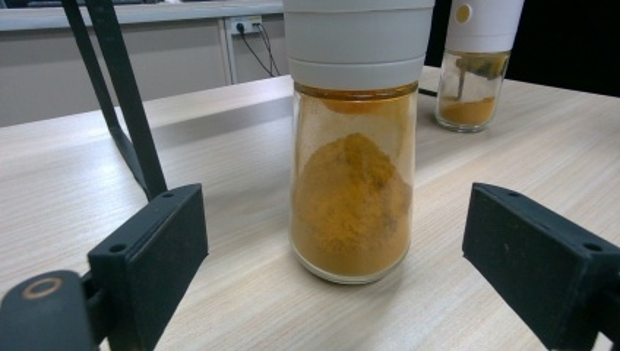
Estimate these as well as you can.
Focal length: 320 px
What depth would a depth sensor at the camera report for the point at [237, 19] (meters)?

1.436

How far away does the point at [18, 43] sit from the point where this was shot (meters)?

1.090

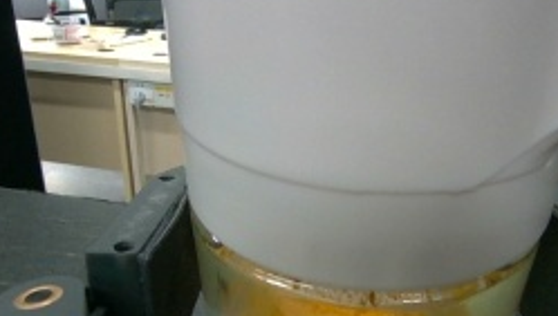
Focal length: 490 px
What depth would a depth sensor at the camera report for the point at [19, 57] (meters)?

1.267

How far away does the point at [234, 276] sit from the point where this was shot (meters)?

0.068

